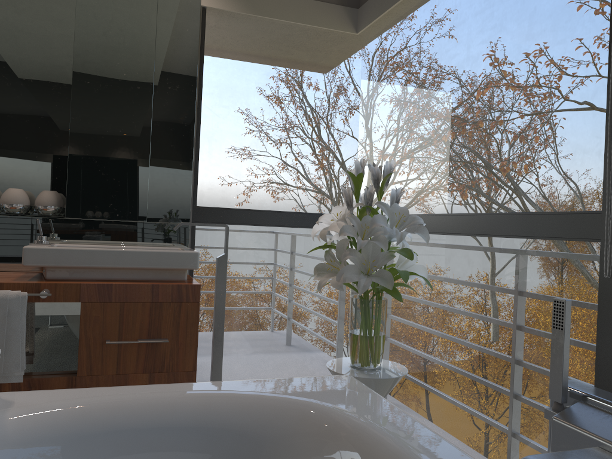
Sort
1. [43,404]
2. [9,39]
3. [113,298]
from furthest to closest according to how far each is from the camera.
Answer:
[9,39] > [113,298] > [43,404]

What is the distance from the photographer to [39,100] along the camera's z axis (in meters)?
2.83

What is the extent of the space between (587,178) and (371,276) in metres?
2.11

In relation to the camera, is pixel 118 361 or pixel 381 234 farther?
pixel 118 361

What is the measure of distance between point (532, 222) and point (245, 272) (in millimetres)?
3895

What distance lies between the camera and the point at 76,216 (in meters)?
2.68

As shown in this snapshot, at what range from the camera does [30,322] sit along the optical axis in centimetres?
226

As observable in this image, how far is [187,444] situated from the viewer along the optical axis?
141cm

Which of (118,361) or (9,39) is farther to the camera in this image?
(9,39)

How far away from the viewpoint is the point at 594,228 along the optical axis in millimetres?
1591

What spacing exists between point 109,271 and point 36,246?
321 millimetres

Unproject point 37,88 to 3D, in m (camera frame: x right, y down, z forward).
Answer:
(-1.43, -0.73, 2.83)

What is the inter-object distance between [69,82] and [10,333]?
143 cm

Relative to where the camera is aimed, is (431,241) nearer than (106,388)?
No

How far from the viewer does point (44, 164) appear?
284 cm

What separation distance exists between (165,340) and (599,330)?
1.70 meters

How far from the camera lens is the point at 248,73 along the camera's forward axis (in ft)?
18.6

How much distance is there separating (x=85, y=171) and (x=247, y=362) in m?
5.57

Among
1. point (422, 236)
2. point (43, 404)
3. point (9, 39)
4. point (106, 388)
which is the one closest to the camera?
point (43, 404)

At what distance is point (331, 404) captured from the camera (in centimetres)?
147

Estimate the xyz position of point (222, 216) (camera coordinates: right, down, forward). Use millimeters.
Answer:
(-466, -42, 2965)

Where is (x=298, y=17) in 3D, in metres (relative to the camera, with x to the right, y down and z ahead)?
(-0.04, -1.21, 3.09)

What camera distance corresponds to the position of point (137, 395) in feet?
4.82
